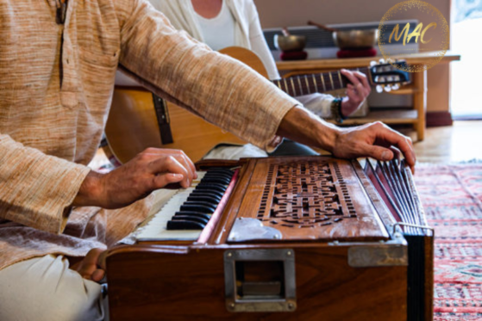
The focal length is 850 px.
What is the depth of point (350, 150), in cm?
178.0
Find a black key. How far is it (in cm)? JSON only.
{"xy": [190, 219], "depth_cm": 152.0}
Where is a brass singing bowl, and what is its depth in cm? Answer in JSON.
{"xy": [355, 39], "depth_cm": 387.2}
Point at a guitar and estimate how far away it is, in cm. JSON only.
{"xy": [195, 129], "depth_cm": 259.6}
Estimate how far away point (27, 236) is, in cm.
168.9
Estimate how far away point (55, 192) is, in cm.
160.0
